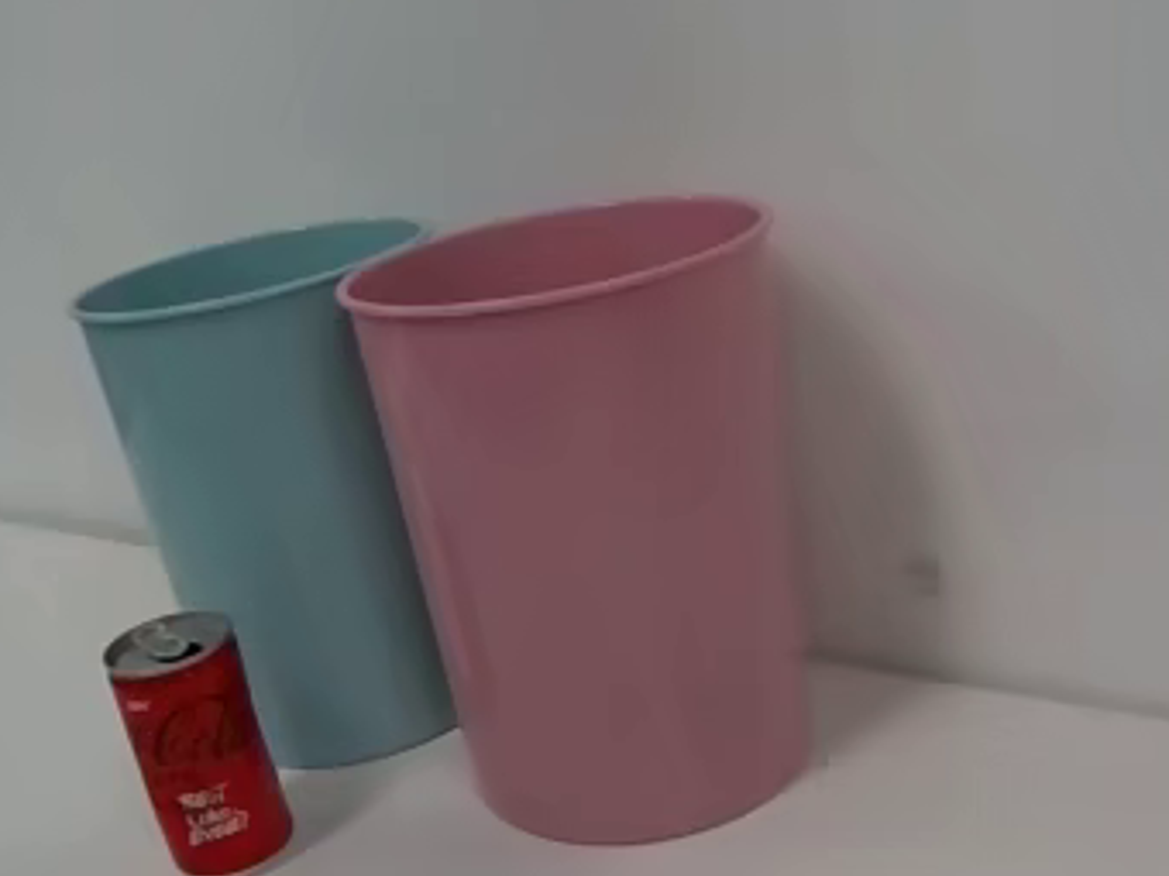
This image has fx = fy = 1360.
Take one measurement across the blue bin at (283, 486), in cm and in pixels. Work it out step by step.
Actual size ≈ 26.2 cm
Opposite edges: (245, 238), (279, 762)
Size in the image = √((279 − 245)² + (762 − 238)²) = 525 px
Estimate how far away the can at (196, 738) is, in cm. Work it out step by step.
Actual size ≈ 10.9 cm
Opposite edges: (160, 620), (238, 873)
Size in the image = √((238 − 160)² + (873 − 620)²) = 265 px
Depth = focal length × actual size / size in the image = 1360 × 10.9 / 265 = 55.9 cm
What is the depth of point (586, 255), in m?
0.577
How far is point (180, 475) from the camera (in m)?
0.578
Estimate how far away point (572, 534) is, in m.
0.481
